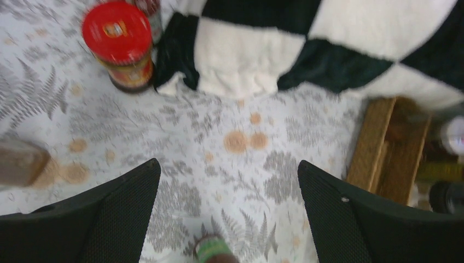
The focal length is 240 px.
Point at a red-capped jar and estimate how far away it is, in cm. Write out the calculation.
Location: (116, 30)
Edge pixels: (99, 62), (150, 28)
Size in pixels = √((150 - 99)² + (62 - 28)²) = 61 px
Physical size ≈ 6.3 cm
Distance = focal length × physical size / size in pixels = 240 × 6.3 / 61 = 24.8 cm
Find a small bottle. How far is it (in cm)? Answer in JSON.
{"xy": [212, 251], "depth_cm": 29.5}
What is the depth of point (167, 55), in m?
0.344
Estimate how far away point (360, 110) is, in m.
0.469
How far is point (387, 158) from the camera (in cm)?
46.7
